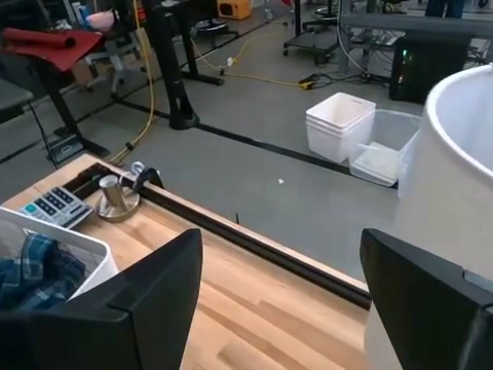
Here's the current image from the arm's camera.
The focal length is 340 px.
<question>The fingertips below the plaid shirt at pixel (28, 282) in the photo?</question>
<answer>No.</answer>
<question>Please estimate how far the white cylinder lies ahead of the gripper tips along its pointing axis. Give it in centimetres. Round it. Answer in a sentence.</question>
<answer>It's 2 cm.</answer>
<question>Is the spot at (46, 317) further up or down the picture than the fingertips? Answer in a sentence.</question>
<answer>The spot at (46, 317) is further down in the picture.</answer>
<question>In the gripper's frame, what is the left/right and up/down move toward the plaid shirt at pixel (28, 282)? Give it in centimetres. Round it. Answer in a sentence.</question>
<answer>Go 26 cm left and 18 cm down.</answer>
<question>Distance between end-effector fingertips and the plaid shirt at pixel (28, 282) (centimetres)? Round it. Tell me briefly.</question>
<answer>About 38 cm from the plaid shirt.</answer>
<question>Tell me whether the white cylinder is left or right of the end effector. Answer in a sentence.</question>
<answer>It's right for the white cylinder.</answer>
